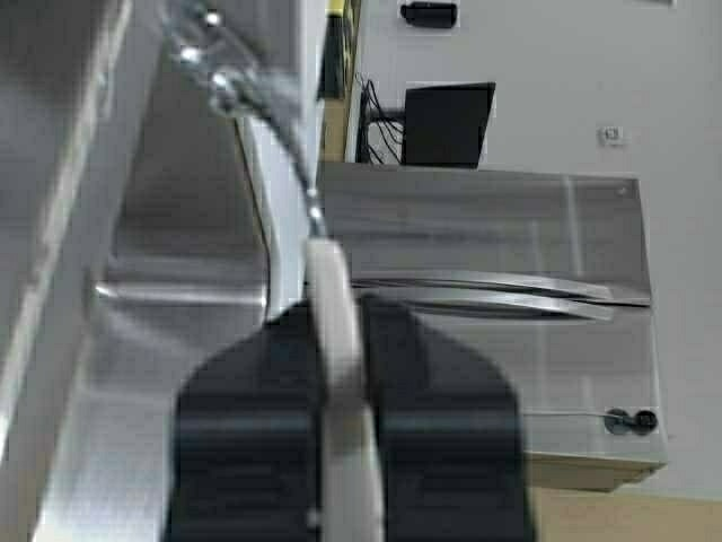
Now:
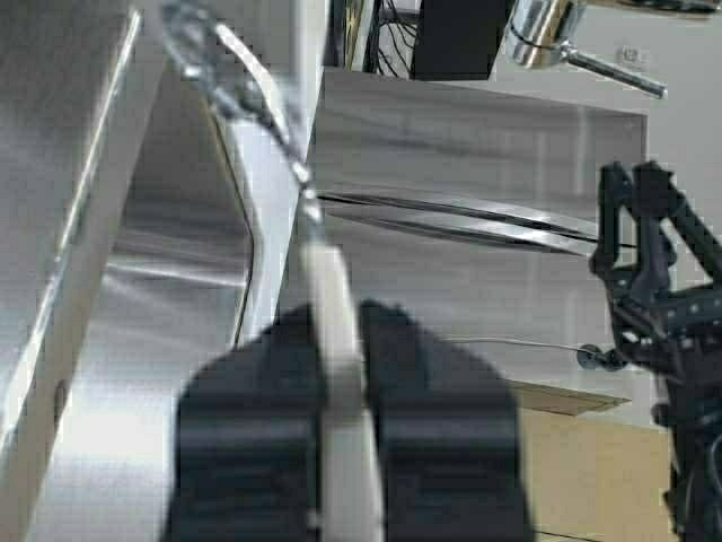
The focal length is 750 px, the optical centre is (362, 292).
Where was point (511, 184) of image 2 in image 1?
[513, 257]
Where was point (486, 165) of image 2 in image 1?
[486, 241]
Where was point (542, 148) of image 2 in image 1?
[539, 220]
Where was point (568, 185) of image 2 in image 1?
[570, 253]
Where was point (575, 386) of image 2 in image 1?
[606, 453]
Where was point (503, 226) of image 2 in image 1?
[505, 295]
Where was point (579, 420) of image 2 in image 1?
[615, 496]
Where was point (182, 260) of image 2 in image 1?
[197, 284]
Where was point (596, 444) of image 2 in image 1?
[634, 518]
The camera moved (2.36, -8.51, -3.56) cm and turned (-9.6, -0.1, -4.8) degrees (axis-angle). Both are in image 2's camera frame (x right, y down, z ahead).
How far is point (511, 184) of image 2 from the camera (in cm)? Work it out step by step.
In image 1: (513, 257)
Lens distortion: small
With the camera's turn undone = (513, 257) rotated by (9.6, 0.1, 4.8) degrees = (525, 142)
Parallax in y = 142 − 184 = -42 px
Pixels from centre = 142 − 292 = -150 px
Depth = (focal length × move down − pixels from centre × move ahead) ÷ parallax = (750 × (-8.51) − (-150) × (-3.56)) ÷ (-42) = (-6382.5 − 534) ÷ (-42) = -6916.5 ÷ (-42) = 164.7 cm
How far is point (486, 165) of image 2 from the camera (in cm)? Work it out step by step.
In image 1: (486, 241)
Lens distortion: small
With the camera's turn undone = (486, 241) rotated by (9.6, 0.1, 4.8) degrees = (500, 123)
Parallax in y = 123 − 165 = -42 px
Pixels from centre = 123 − 292 = -169 px
Depth = (focal length × move down − pixels from centre × move ahead) ÷ parallax = (750 × (-8.51) − (-169) × (-3.56)) ÷ (-42) = (-6382.5 − 601.64) ÷ (-42) = -6984.14 ÷ (-42) = 166.3 cm
